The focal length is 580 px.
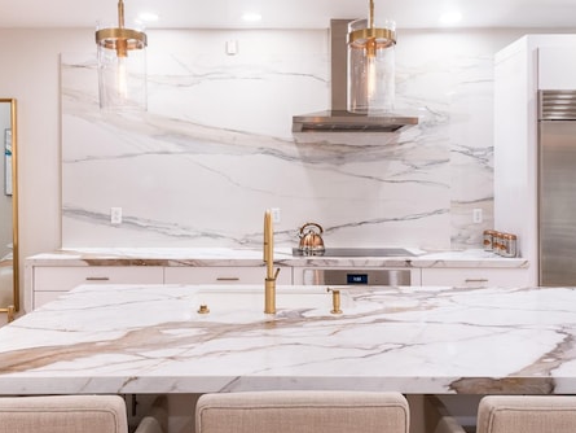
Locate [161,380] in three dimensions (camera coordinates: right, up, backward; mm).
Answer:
(-285, -368, -1333)

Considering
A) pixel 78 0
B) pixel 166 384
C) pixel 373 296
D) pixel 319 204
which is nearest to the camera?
pixel 166 384

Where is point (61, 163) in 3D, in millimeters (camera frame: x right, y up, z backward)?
(-1663, 387, -4310)

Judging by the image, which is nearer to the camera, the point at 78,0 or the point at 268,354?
the point at 268,354

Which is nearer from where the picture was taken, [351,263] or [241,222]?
[351,263]

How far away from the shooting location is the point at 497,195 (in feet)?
13.6

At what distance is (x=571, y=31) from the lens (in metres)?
4.20

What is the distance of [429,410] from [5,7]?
3.60m

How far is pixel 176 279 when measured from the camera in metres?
3.71

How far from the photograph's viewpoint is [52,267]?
148 inches

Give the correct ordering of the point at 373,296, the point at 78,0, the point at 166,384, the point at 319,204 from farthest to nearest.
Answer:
the point at 319,204 → the point at 78,0 → the point at 373,296 → the point at 166,384

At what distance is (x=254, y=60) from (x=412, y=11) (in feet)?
3.93

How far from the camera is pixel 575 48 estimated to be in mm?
3544

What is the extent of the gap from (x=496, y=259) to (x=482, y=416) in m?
2.64

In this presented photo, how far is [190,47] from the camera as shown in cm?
428

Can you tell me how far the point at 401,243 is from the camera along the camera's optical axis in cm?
430

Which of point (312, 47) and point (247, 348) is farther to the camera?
point (312, 47)

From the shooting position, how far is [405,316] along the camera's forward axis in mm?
1897

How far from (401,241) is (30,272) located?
2.55m

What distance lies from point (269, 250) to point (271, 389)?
729 mm

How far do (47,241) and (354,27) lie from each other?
3317 millimetres

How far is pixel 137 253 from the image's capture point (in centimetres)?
401

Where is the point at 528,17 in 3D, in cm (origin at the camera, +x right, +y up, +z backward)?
(166, 137, -392)
